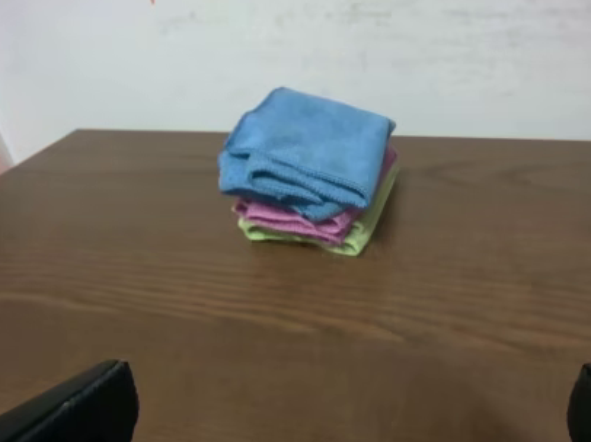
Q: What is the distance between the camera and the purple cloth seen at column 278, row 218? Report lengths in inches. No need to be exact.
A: 15 inches
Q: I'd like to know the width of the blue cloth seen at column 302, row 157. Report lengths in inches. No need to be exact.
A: 5 inches
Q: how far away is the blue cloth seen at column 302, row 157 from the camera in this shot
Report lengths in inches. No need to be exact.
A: 15 inches
